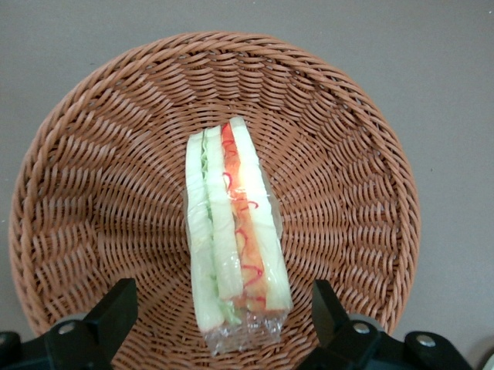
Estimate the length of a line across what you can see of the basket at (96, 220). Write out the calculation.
Real size ≈ 28.7 cm
Edges: (13, 199), (417, 202)
Apparent size = sqrt((417 - 13)^2 + (202 - 199)^2) = 404 px
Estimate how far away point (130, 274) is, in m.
0.252
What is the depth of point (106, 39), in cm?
25.5
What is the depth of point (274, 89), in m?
0.237
